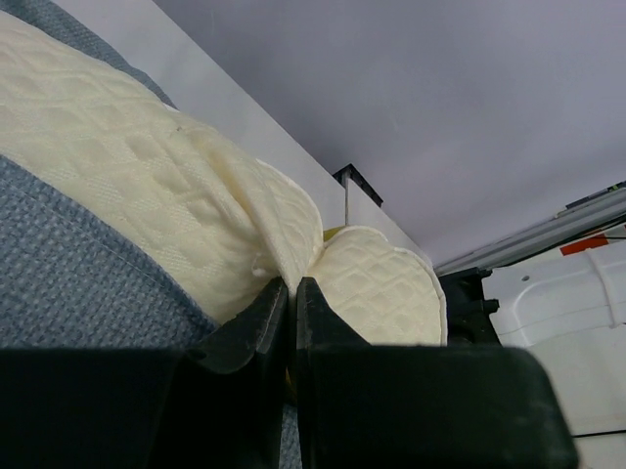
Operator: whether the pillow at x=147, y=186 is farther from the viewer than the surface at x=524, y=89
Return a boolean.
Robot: false
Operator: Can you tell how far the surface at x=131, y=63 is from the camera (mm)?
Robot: around 347 mm
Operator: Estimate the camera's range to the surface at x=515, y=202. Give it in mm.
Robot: around 640 mm
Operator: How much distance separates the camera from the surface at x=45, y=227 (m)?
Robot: around 0.117 m
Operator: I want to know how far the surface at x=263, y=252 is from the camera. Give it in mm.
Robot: around 139 mm
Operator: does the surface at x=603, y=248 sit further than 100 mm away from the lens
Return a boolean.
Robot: true
